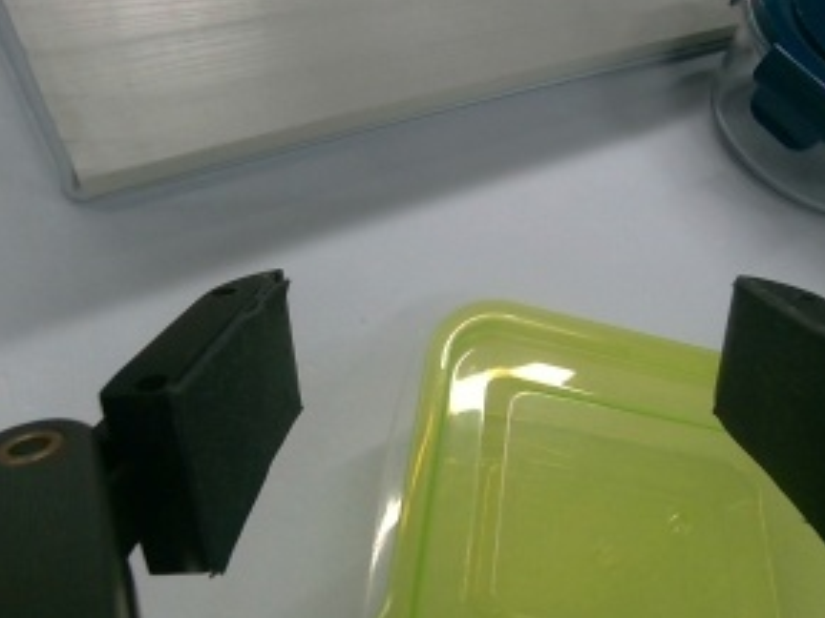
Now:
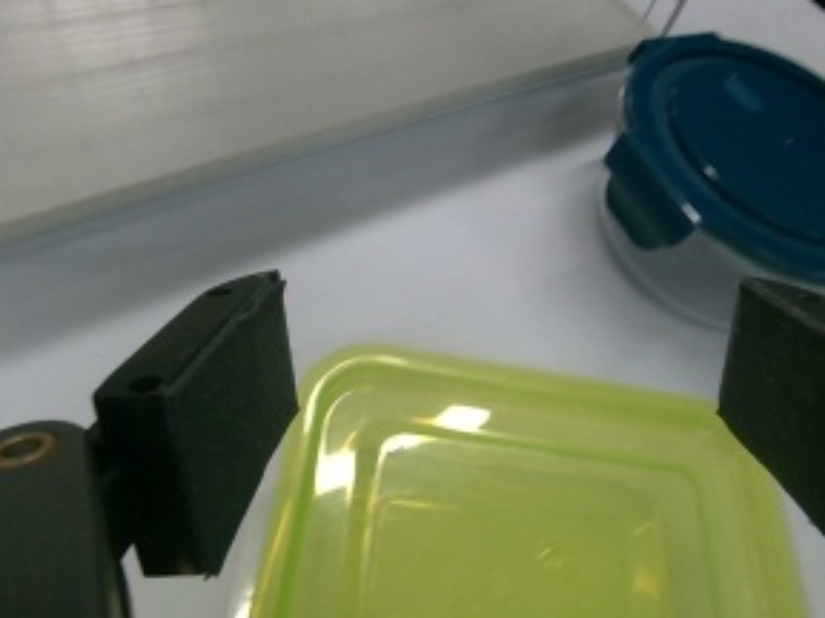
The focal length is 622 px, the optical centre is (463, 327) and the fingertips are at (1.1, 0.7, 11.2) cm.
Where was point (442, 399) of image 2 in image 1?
[557, 358]
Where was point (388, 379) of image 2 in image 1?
[508, 336]
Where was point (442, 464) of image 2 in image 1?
[558, 428]
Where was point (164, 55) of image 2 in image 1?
[272, 16]
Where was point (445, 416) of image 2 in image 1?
[560, 376]
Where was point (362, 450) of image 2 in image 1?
[487, 410]
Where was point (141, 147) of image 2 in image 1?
[255, 102]
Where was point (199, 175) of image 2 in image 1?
[311, 133]
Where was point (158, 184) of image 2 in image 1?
[273, 139]
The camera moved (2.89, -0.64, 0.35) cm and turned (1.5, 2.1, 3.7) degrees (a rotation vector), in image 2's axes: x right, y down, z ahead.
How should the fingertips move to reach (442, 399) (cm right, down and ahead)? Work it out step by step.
In image 1: (557, 358)
Lens distortion: small
With the camera's turn undone = (557, 358) rotated by (-1.5, -2.1, -3.7) degrees = (536, 369)
Parallax in x = 536 - 442 = 94 px
Pixels from centre = 536 - 463 = 73 px
Depth = (focal length · move right - pixels from centre · move ahead) / parallax = (622 · 2.89 - 73 · 0.35) / 94 = (1797.58 - 25.55) / 94 = 1772.03 / 94 = 18.9 cm
Right of the camera = (x - centre x) · depth / focal length = (442 - 463) · 18.9 / 622 = -0.6 cm
Down from the camera = (y - centre y) · depth / focal length = (399 - 327) · 18.9 / 622 = 2.2 cm
From the fingertips = (right, down, depth) - fingertips = (-0.6, 2.2, 18.9) - (1.1, 0.7, 11.2) = (-1.7, 1.5, 7.7) cm
Is that point where the fingertips would close? no
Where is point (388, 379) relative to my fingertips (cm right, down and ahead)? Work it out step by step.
In image 1: (508, 336)
Lens distortion: small
With the camera's turn undone = (508, 336) rotated by (-1.5, -2.1, -3.7) degrees = (486, 350)
Parallax in x = 486 - 388 = 98 px
Pixels from centre = 486 - 463 = 23 px
Depth = (focal length · move right - pixels from centre · move ahead) / parallax = (622 · 2.89 - 23 · 0.35) / 98 = (1797.58 - 8.05) / 98 = 1789.53 / 98 = 18.3 cm
Right of the camera = (x - centre x) · depth / focal length = (388 - 463) · 18.3 / 622 = -2.2 cm
Down from the camera = (y - centre y) · depth / focal length = (379 - 327) · 18.3 / 622 = 1.5 cm
From the fingertips = (right, down, depth) - fingertips = (-2.2, 1.5, 18.3) - (1.1, 0.7, 11.2) = (-3.3, 0.8, 7.1) cm
Is that point where the fingertips would close? no
